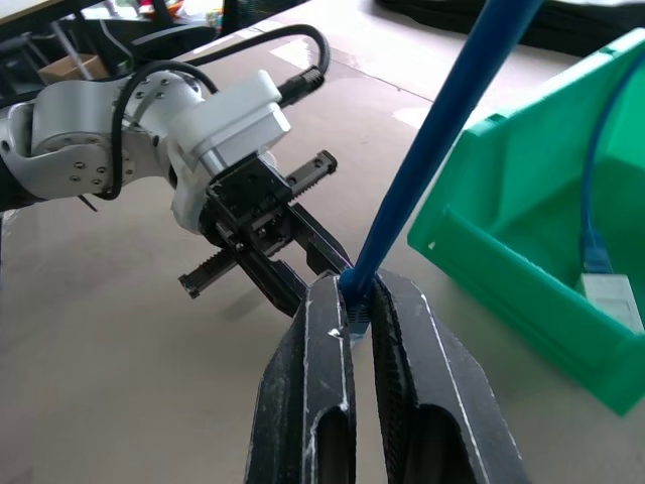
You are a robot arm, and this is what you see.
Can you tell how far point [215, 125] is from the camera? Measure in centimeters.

18.0 cm

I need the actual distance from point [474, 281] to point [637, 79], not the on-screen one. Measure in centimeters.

15.7 cm

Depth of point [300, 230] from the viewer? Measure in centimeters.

20.6 cm

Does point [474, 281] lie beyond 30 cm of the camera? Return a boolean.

false

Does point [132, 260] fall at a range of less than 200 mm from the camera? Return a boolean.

false

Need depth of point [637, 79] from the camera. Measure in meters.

0.223 m

